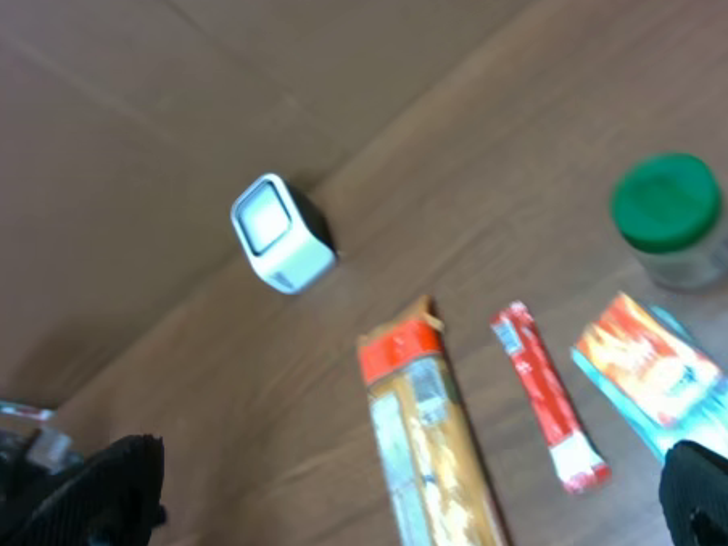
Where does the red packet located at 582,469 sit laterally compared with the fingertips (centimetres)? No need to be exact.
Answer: right by 12 centimetres
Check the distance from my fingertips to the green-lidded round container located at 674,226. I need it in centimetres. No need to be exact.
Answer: 28 centimetres
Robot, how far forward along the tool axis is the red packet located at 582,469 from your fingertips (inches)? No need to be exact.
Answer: 8 inches
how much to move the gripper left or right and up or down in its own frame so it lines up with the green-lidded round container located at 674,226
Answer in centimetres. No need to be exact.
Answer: right by 16 centimetres, then down by 4 centimetres
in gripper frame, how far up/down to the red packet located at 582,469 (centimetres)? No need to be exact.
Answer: down by 21 centimetres
